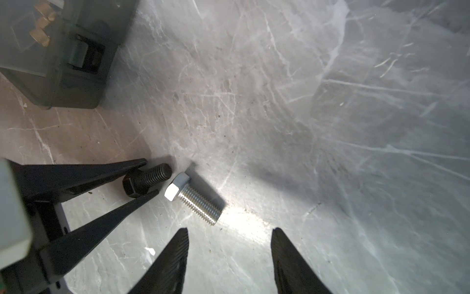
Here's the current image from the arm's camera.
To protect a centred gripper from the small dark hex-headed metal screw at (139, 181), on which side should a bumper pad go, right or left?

left

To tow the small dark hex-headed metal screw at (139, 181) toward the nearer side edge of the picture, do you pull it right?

no

